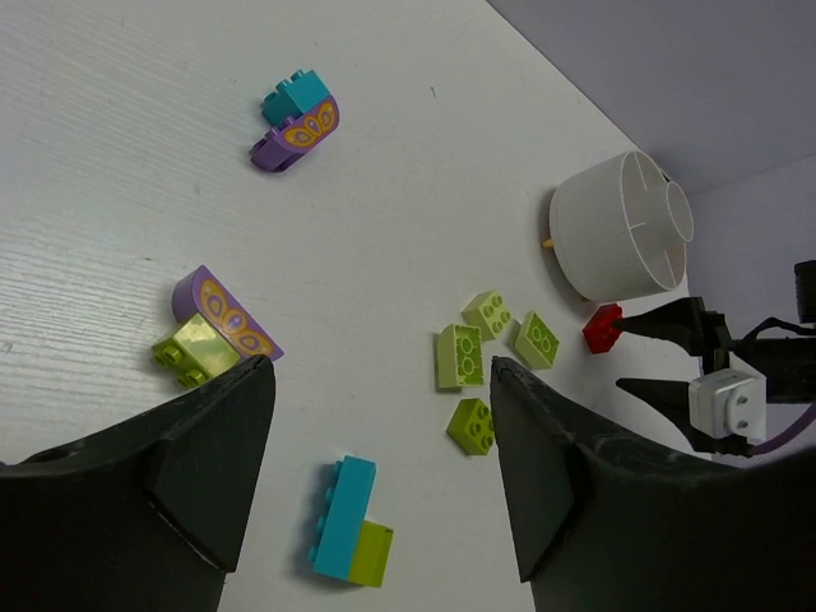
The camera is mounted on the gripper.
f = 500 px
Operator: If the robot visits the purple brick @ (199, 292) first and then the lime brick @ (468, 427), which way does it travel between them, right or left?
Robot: right
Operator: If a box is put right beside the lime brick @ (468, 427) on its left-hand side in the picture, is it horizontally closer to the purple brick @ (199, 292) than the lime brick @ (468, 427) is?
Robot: yes
